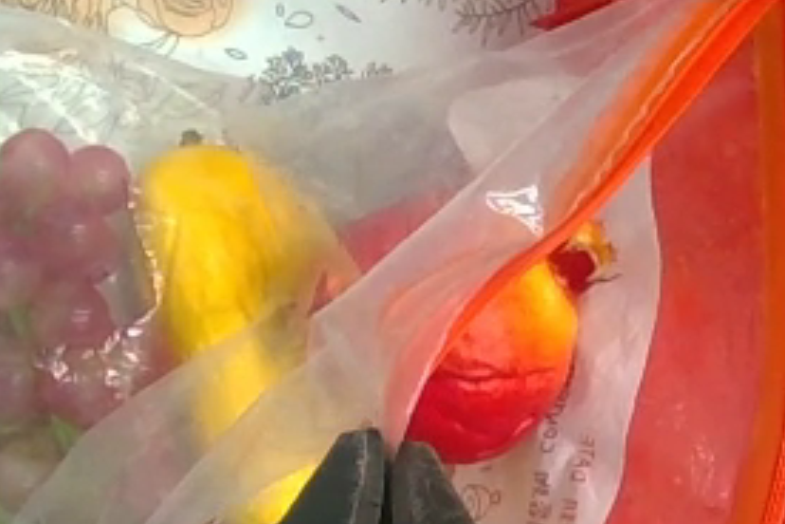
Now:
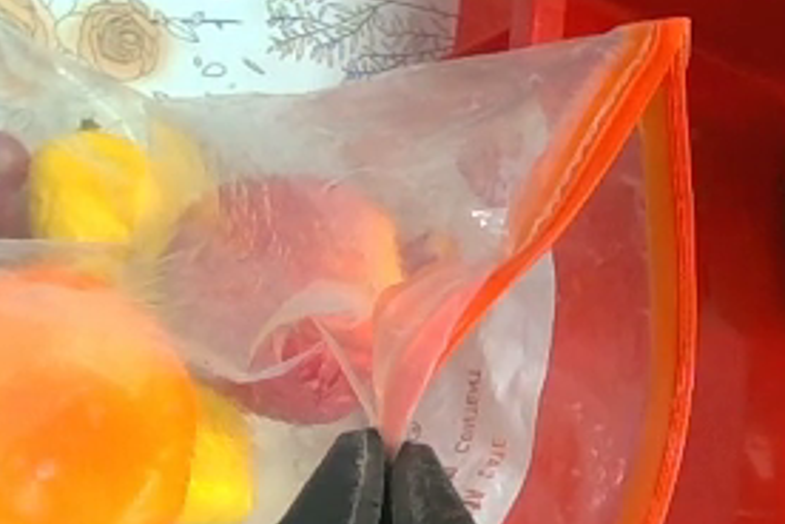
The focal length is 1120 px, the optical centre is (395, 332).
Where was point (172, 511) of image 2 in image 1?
out of view
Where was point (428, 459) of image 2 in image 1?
on the gripper
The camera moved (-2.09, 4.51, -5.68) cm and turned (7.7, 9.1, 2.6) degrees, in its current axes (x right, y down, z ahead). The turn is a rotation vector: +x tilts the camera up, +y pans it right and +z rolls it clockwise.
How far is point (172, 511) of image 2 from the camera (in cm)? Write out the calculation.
In image 1: out of view, so can't triangulate
Depth by eye ≈ 25.5 cm
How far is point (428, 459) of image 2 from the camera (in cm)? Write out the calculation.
In image 1: it moves with the camera, so can't triangulate
Depth by eye ≈ 13.2 cm
